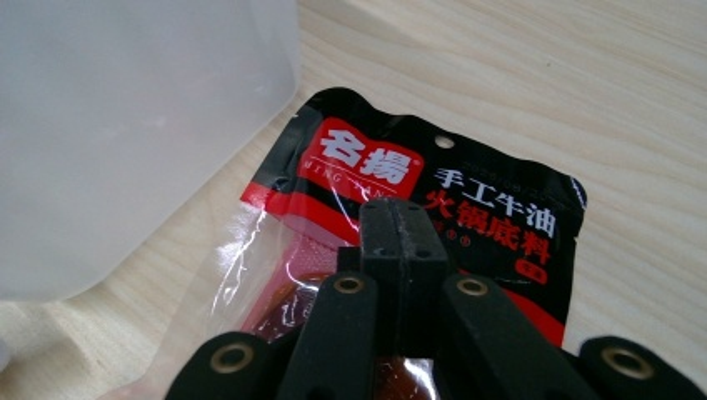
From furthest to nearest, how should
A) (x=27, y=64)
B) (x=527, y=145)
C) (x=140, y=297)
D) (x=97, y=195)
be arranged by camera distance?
1. (x=527, y=145)
2. (x=140, y=297)
3. (x=97, y=195)
4. (x=27, y=64)

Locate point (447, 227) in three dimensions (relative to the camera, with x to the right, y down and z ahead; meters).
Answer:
(0.029, 0.008, 0.111)

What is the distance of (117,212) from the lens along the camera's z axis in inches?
4.41

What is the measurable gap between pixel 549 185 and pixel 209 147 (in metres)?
0.126

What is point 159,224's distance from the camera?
136mm

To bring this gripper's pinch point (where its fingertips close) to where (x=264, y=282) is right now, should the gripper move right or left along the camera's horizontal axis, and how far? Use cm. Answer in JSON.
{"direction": "left", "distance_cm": 4.0}

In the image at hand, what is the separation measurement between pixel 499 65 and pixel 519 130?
3.7 centimetres

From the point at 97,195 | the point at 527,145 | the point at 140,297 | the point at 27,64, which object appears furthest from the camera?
the point at 527,145

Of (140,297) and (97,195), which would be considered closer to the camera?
(97,195)

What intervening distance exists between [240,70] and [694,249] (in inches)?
6.78

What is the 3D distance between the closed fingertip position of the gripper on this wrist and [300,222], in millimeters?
30

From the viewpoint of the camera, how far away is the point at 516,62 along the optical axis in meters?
0.169

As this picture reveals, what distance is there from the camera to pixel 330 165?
0.423 ft

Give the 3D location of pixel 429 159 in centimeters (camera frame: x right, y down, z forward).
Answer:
(2.8, -1.5, 13.3)

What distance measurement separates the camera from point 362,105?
149mm

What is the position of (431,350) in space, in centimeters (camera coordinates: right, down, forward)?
(1.7, 3.3, 7.8)

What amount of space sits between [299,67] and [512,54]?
0.102m

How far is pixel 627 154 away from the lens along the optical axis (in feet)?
0.486

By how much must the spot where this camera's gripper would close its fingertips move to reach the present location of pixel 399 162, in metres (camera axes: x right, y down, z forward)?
(0.008, -0.020, 0.019)

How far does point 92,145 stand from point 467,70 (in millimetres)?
149

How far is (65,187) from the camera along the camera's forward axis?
0.294ft

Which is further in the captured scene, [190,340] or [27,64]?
[190,340]

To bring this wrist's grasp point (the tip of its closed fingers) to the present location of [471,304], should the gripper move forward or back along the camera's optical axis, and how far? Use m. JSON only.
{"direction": "back", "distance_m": 0.047}

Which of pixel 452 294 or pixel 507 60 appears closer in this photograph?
pixel 452 294

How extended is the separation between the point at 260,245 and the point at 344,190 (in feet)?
0.126

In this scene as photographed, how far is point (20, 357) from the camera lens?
118 millimetres

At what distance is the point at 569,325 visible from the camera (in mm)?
121
